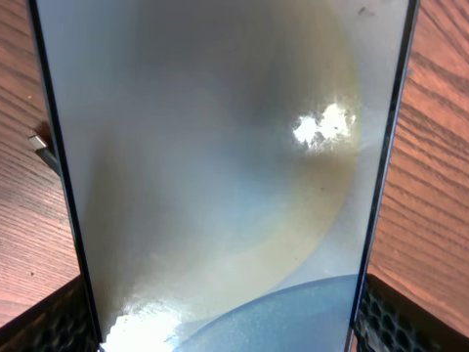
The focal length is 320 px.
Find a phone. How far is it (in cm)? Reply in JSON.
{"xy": [223, 101], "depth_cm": 6.1}
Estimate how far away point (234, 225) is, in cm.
7.1
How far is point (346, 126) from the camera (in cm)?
6.4
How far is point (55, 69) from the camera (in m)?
0.057
